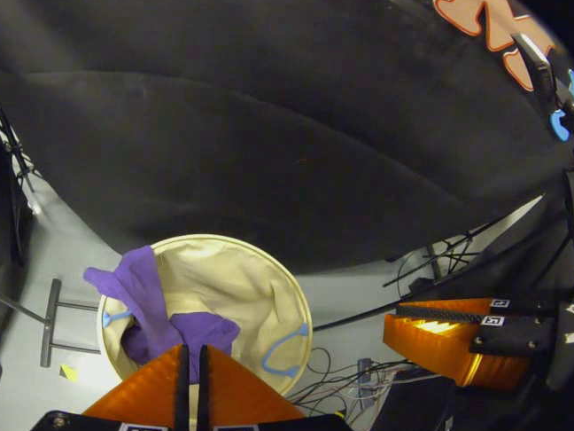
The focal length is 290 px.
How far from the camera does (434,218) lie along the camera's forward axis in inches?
24.95

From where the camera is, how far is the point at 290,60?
297 mm

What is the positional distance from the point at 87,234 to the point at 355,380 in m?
1.04

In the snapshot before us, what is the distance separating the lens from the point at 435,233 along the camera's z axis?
682mm

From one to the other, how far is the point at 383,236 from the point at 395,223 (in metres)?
0.06

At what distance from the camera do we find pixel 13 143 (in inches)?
13.13

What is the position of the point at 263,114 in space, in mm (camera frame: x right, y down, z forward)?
(-25, -154, 362)

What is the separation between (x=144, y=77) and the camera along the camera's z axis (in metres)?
0.27

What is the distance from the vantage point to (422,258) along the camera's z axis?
143.2cm

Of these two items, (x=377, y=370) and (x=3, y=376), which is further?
(x=377, y=370)

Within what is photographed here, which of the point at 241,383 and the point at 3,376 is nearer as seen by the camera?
the point at 241,383

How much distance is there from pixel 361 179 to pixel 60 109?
0.51 meters

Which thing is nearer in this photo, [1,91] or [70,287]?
[1,91]

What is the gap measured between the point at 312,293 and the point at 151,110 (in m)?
0.86

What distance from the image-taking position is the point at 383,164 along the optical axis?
0.49 m

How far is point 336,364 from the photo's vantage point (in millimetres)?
870

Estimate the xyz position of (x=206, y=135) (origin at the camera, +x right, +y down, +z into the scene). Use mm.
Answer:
(-108, -130, 375)
